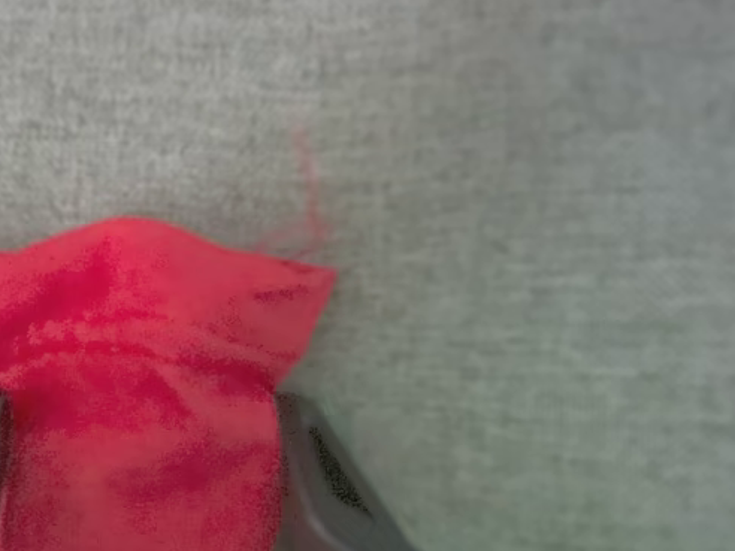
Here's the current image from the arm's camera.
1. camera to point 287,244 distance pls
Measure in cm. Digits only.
11.8
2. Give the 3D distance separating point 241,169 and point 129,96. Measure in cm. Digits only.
2.2
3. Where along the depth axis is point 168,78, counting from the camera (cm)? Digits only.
11.9
